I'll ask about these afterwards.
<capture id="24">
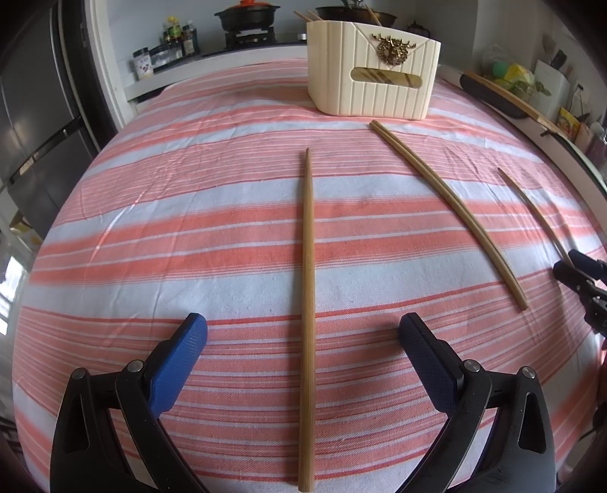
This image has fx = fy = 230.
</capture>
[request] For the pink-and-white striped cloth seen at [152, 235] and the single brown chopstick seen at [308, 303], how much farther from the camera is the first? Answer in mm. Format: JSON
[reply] {"value_mm": 29}
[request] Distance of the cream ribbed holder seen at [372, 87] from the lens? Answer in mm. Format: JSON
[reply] {"value_mm": 219}
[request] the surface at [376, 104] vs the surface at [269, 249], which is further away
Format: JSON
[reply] {"value": "surface at [376, 104]"}
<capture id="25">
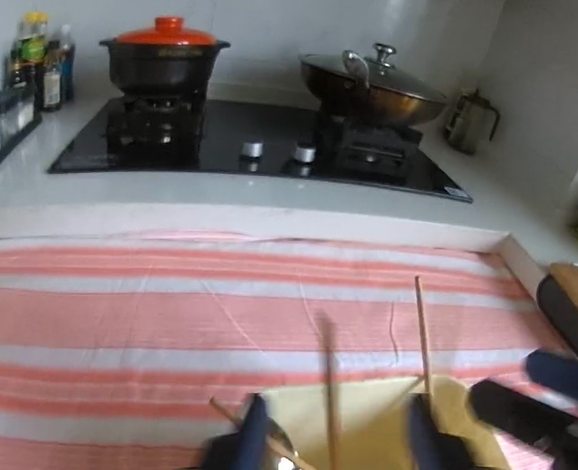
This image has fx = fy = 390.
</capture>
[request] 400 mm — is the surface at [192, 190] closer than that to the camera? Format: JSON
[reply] {"value": false}
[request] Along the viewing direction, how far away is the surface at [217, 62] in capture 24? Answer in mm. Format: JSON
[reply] {"value_mm": 462}
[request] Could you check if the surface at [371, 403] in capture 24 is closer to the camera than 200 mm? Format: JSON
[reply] {"value": true}
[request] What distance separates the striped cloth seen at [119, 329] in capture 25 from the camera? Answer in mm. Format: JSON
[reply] {"value_mm": 369}
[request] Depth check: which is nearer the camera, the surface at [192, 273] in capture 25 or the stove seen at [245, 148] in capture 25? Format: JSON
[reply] {"value": "surface at [192, 273] in capture 25"}
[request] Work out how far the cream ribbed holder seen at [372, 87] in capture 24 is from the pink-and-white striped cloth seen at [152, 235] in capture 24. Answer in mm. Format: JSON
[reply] {"value_mm": 275}
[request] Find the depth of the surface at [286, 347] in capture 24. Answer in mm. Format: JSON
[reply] {"value_mm": 104}
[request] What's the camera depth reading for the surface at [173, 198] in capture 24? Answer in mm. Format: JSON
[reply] {"value_mm": 168}
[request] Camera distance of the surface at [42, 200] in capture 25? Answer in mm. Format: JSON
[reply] {"value_mm": 457}
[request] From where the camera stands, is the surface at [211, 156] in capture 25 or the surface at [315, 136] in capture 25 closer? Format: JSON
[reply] {"value": "surface at [211, 156] in capture 25"}
